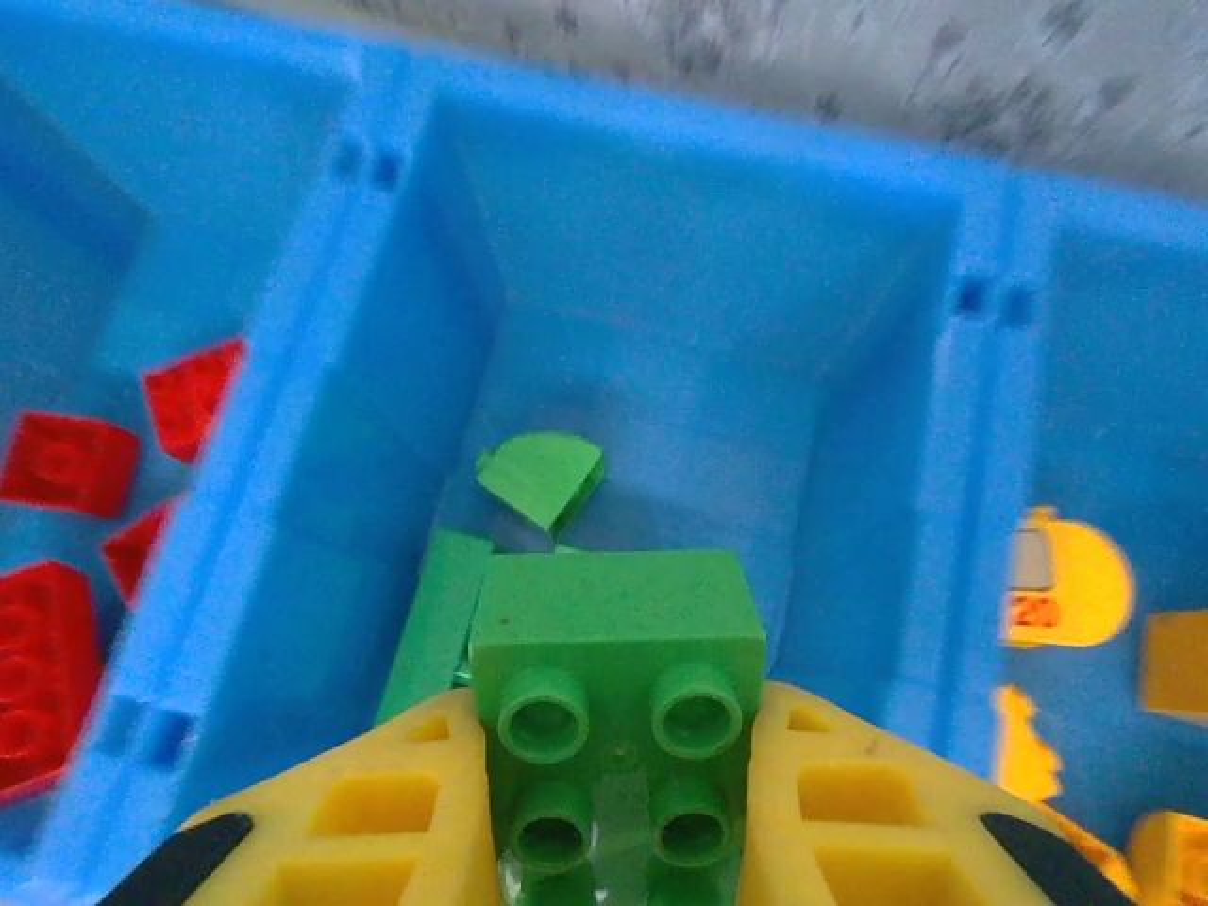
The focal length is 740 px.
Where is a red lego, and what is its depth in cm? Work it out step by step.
Pixel: (68, 463)
Endpoints: (62, 508), (77, 418)
Apparent size = sqrt((77 - 62)**2 + (508 - 418)**2) = 91 px
Actual size ~ 3.1 cm
Distance = focal length * actual size / apparent size = 740 * 3.1 / 91 = 25.2 cm
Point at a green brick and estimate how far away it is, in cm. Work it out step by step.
Pixel: (618, 661)
Endpoints: (479, 714), (757, 708)
Apparent size = sqrt((757 - 479)**2 + (714 - 708)**2) = 278 px
Actual size ~ 3.1 cm
Distance = focal length * actual size / apparent size = 740 * 3.1 / 278 = 8.3 cm
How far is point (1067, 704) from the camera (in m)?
0.246
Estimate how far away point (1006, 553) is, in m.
0.151
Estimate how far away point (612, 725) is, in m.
0.082
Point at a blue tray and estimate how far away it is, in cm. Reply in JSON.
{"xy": [803, 331], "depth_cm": 23.7}
